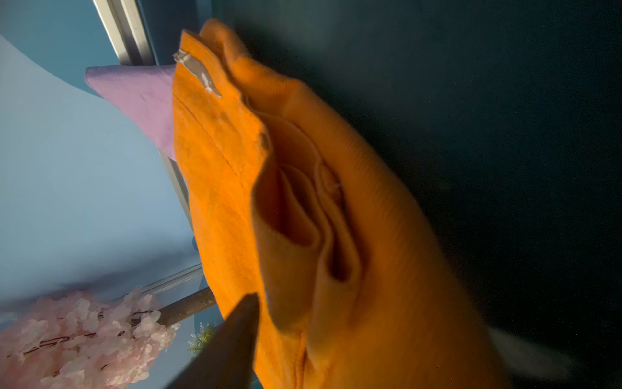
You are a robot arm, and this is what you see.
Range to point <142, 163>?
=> around 43.7 cm
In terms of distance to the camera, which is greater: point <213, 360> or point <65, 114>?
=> point <65, 114>
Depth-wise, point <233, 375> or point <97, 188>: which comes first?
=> point <233, 375>
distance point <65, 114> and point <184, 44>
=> around 31.5 cm
